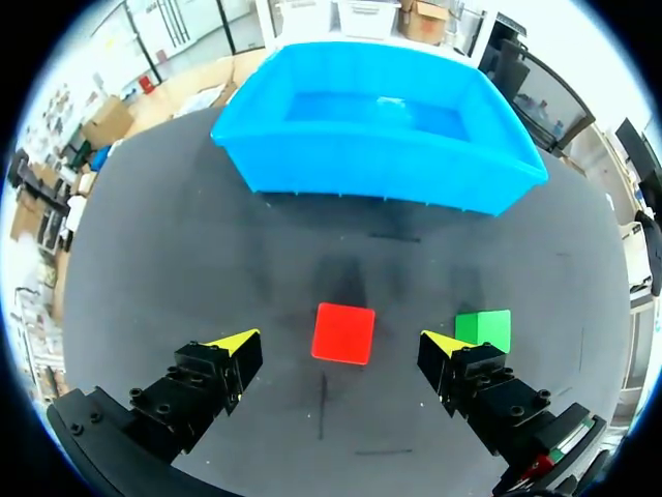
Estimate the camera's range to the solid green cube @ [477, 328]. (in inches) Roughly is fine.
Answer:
Roughly 4 in from the viewpoint.
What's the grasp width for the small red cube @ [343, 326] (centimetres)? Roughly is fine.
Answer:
3 cm, roughly.
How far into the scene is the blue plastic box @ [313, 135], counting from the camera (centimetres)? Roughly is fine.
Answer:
10 cm.
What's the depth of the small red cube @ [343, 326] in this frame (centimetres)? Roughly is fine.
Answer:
Its depth is about 11 cm.
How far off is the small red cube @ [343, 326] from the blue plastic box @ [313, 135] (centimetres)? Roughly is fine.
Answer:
My estimate is 10 cm.
